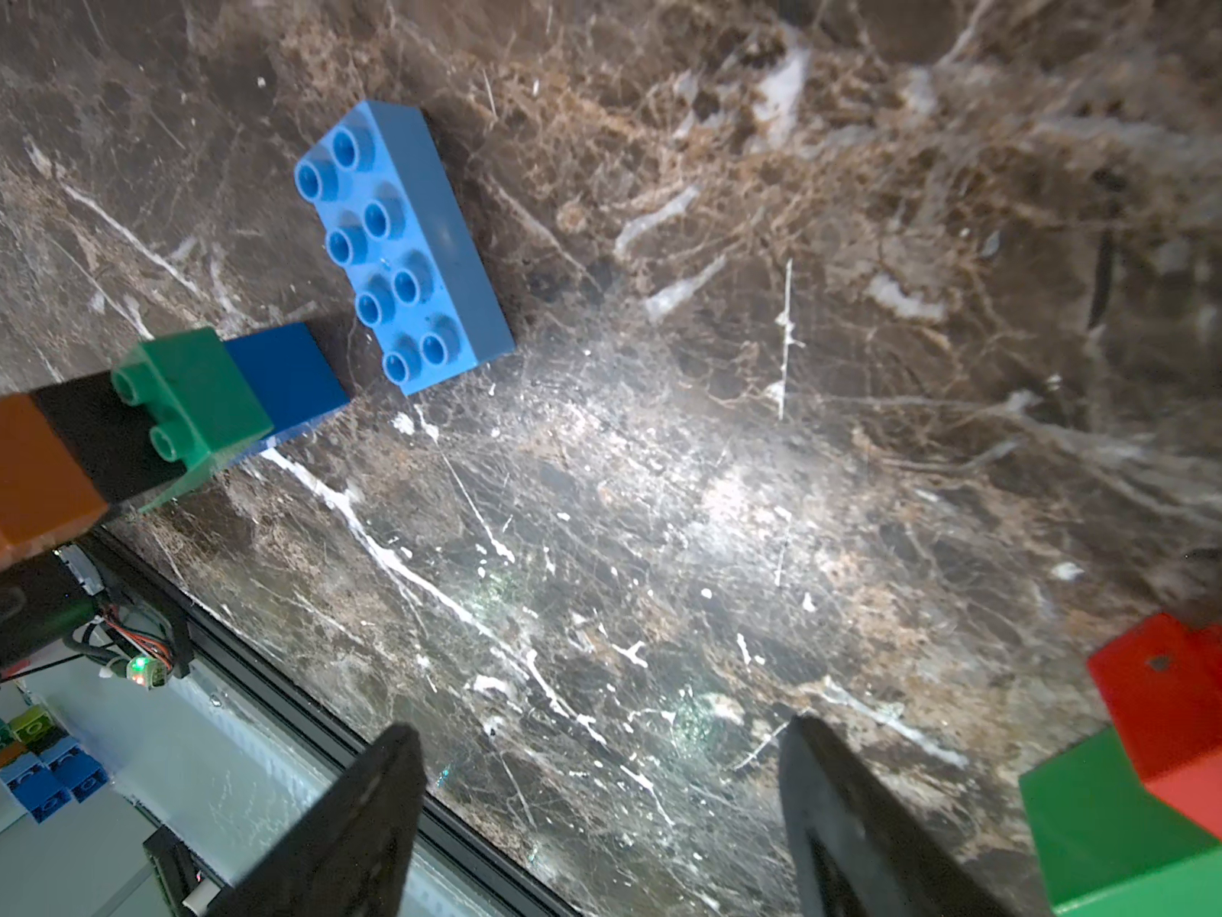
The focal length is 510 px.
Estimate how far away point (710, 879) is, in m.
0.216
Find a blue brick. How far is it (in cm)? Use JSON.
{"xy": [370, 176], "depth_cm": 13.2}
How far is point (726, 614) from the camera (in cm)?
16.0
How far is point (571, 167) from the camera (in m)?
0.128
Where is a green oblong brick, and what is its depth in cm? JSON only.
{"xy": [176, 374], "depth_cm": 14.4}
